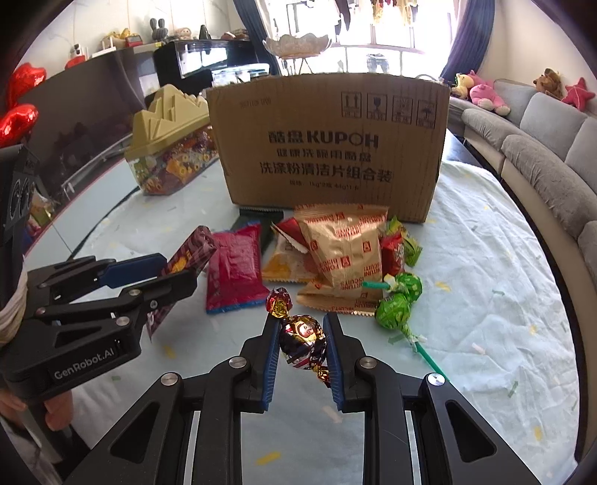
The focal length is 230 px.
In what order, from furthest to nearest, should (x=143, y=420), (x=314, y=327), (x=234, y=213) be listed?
(x=234, y=213)
(x=314, y=327)
(x=143, y=420)

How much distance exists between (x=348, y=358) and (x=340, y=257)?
80 millimetres

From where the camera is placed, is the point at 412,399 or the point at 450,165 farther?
the point at 450,165

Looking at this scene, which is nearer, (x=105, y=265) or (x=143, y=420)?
(x=143, y=420)

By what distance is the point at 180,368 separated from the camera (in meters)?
0.141

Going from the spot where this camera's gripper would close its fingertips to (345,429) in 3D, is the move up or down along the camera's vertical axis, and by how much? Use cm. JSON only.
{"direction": "down", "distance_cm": 6.6}

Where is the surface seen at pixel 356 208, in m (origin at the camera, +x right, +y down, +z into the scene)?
(0.040, -0.035, 0.161)

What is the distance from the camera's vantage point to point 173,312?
17.7 centimetres

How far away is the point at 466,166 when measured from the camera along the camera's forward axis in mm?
311

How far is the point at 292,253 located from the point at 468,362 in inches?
6.37

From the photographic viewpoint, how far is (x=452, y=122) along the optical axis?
50.10 inches

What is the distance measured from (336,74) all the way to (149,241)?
283mm

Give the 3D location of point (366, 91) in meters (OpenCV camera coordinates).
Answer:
(0.052, -0.132, 0.143)

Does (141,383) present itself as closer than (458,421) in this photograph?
No

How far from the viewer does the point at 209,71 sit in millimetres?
1125

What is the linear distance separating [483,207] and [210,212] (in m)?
0.373

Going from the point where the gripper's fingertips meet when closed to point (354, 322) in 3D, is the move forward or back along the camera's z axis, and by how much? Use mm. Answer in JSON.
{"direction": "forward", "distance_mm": 29}

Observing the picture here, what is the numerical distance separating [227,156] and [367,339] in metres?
0.223

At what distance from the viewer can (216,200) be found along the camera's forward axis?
0.980 ft

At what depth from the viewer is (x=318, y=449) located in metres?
0.099

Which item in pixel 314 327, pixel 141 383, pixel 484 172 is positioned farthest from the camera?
pixel 484 172

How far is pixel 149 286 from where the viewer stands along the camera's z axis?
10.8 centimetres

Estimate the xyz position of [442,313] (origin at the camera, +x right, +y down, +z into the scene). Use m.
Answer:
(0.110, 0.045, 0.151)

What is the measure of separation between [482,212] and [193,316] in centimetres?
35.7

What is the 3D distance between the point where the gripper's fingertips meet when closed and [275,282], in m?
0.067

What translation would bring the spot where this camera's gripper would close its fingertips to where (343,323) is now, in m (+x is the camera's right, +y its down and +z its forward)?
(0.029, 0.012, 0.030)

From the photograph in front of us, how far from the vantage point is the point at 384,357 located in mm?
137
